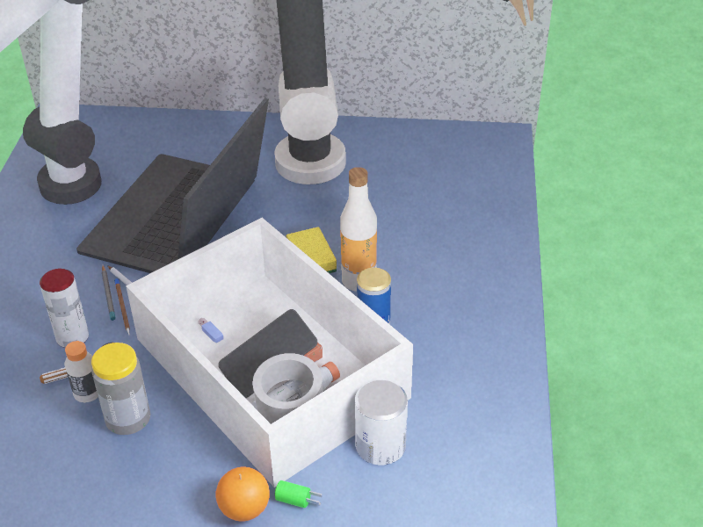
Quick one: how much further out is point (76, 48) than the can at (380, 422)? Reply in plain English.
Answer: By about 0.39 meters.
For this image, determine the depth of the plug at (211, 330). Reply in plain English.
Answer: Roughly 1.69 meters from the viewpoint.
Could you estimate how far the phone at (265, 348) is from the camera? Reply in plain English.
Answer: Maybe 1.61 meters.
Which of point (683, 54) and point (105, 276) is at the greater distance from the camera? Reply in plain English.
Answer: Farther: point (683, 54)
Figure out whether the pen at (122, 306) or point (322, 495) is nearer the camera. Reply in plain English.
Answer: That would be point (322, 495).
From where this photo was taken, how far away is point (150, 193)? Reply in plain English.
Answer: Approximately 1.96 meters.
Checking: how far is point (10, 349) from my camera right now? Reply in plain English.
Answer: The depth is 1.69 meters.
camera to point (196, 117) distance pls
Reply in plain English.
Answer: I'd say 2.17 meters.
